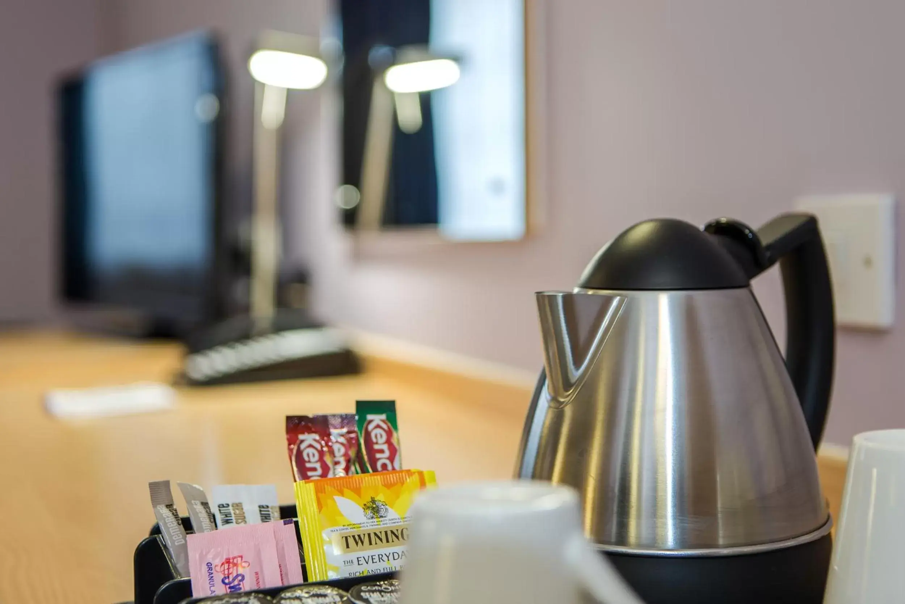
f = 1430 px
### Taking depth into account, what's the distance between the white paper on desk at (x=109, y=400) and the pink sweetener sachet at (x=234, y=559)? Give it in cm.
91.1 cm

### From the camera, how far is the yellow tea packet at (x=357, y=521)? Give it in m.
0.689 m

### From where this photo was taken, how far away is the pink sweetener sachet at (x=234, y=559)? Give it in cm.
67.0 cm

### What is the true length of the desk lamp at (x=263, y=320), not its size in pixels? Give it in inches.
17.2 in

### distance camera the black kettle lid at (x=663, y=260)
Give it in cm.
69.3 cm

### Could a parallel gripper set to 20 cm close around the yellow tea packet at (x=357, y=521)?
yes

